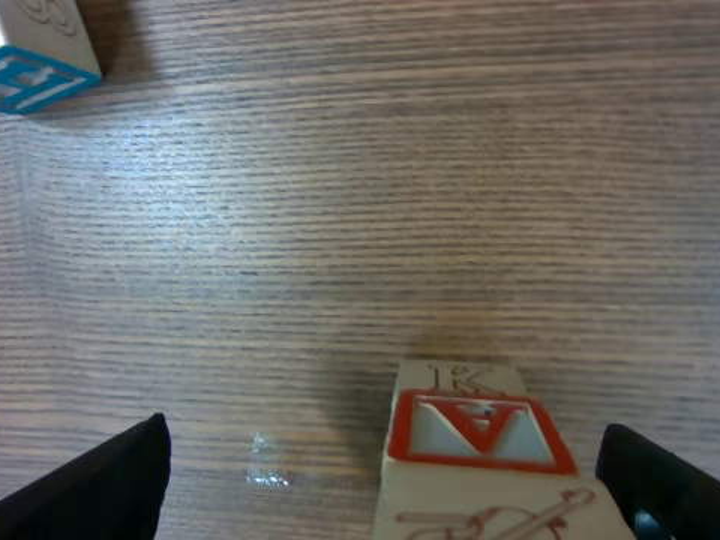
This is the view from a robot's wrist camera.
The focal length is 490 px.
the whitish wooden cube at (x=0, y=51) left/right from fingers:
8.2cm left.
gripper approach offset of the whitish wooden cube at (x=0, y=51):
4.1cm.
vertical gripper jog to the whitish wooden cube at (x=0, y=51) in wrist frame:
7.1cm up.
